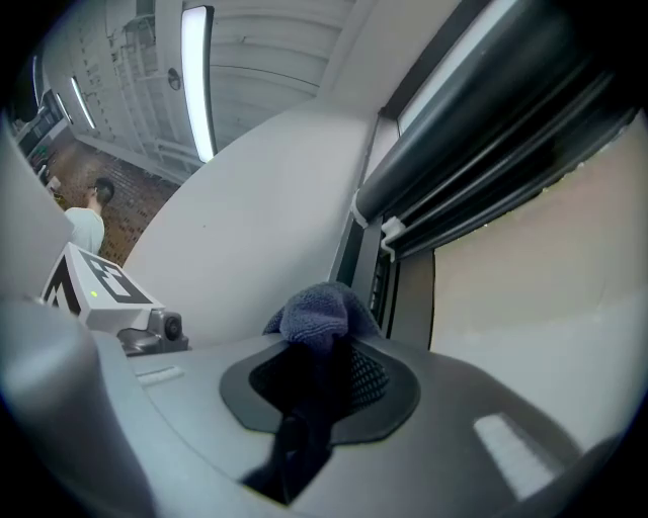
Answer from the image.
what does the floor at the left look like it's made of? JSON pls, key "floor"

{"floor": "brown brick or brick-like tiles"}

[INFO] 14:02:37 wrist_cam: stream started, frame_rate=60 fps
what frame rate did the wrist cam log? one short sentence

The wrist cam logged a frame rate of 60 fps.

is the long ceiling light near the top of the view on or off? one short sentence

The long ceiling light is on.

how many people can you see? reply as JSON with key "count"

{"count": 1}

Can you tell if the point at (x=291, y=269) is more than 400 millimetres away from the camera?

Nope

